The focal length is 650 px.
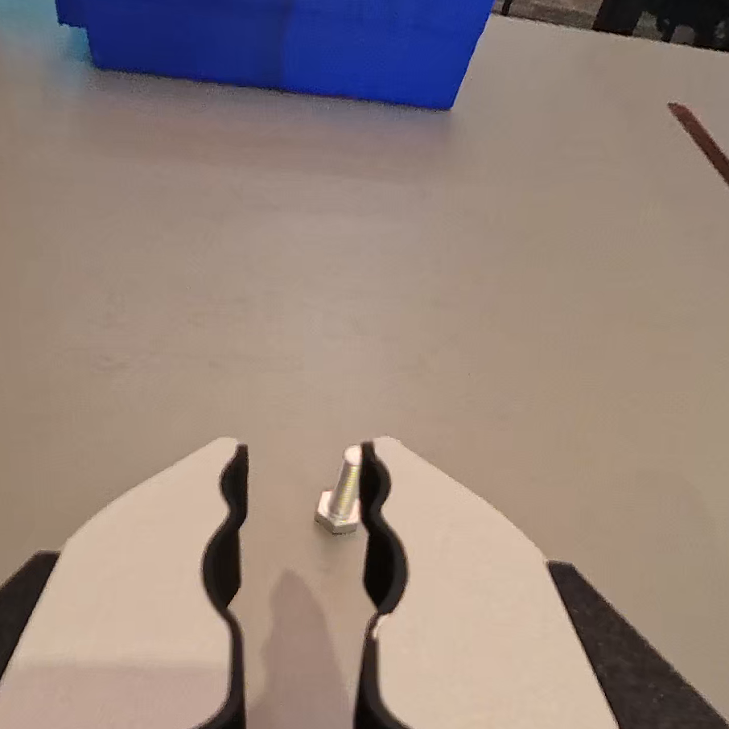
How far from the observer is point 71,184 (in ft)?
1.259

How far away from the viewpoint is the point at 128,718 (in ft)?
0.202

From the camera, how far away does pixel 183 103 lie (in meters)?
0.483

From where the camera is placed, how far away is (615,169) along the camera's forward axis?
1.767ft

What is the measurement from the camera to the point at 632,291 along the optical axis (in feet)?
1.376

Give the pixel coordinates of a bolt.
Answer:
(342, 498)
